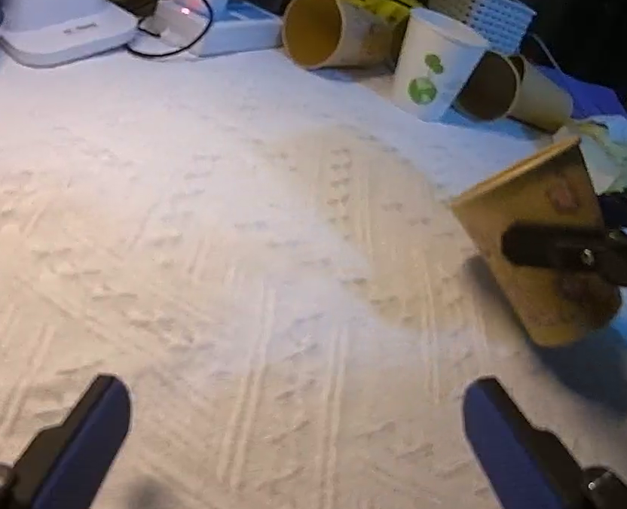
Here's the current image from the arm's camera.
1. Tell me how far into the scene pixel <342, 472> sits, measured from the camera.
14.4 cm
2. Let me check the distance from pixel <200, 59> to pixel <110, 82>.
8.5 cm
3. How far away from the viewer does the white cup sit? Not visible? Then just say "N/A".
34.0 cm
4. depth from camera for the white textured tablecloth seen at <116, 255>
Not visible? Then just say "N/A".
17.3 cm
